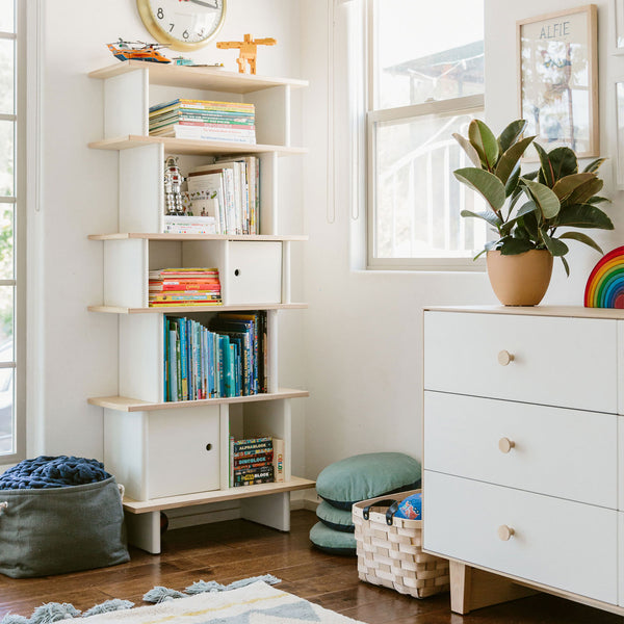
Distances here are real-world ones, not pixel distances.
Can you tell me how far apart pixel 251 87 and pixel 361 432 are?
1.40m

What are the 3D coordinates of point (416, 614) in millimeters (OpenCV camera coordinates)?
(294, 851, 2686)

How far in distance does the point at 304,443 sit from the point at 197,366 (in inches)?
32.6

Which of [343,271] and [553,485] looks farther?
[343,271]

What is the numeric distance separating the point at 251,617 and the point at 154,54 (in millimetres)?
1906

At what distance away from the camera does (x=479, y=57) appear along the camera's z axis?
3326mm

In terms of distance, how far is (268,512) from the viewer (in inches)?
144

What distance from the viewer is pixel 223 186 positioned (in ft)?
11.3

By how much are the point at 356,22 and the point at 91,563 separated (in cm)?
225

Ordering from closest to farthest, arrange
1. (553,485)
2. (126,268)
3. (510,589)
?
(553,485) → (510,589) → (126,268)

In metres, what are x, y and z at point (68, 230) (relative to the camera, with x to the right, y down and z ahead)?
(-0.87, -0.29, 3.40)

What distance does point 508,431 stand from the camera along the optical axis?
2.50 metres

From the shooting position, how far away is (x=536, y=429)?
2.43m

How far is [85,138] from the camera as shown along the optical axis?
11.3 feet

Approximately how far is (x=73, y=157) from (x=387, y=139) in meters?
1.19

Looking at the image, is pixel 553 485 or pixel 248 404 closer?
pixel 553 485

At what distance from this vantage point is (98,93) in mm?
3455

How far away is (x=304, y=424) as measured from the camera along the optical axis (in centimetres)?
401

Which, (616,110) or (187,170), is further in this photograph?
(187,170)

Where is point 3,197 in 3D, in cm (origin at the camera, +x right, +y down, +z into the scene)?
(-110, -41, 339)

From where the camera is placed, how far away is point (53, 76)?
11.0ft

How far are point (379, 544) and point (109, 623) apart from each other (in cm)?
83

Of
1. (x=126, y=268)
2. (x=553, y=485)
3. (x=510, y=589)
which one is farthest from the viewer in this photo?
(x=126, y=268)
